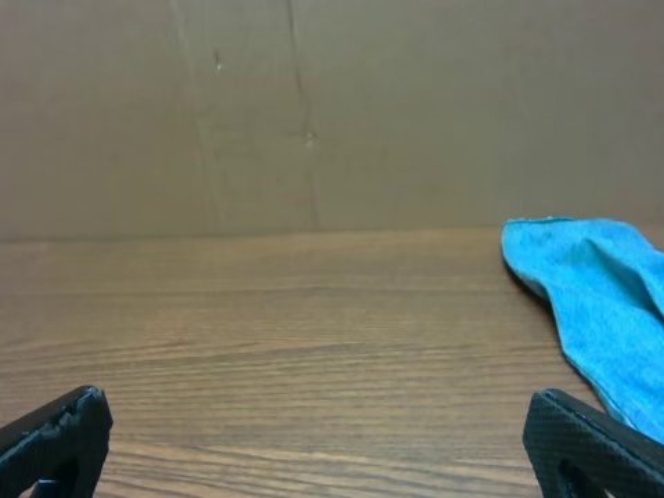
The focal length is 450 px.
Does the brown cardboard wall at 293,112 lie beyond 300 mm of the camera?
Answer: Yes
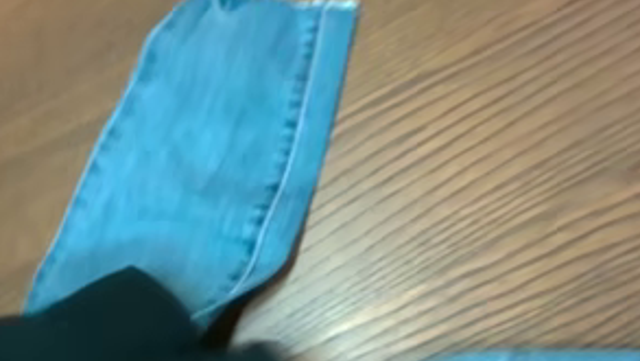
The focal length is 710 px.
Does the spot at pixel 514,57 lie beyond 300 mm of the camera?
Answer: Yes
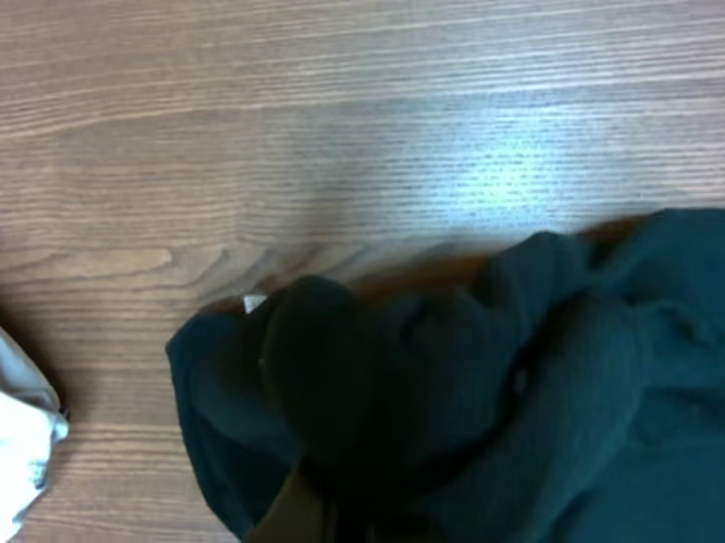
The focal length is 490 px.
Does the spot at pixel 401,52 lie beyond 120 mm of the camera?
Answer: Yes
